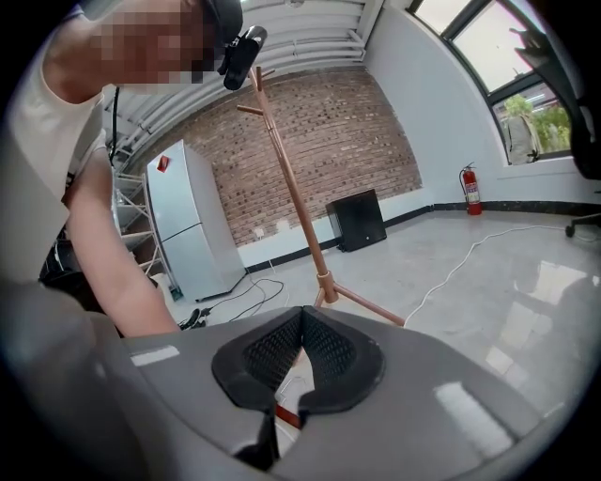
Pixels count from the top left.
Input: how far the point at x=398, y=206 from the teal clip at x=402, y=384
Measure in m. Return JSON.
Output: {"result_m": null}
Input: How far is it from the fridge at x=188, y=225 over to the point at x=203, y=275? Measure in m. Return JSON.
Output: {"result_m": 0.44}
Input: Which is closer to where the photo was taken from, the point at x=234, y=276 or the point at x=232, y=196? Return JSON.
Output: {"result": "point at x=234, y=276"}
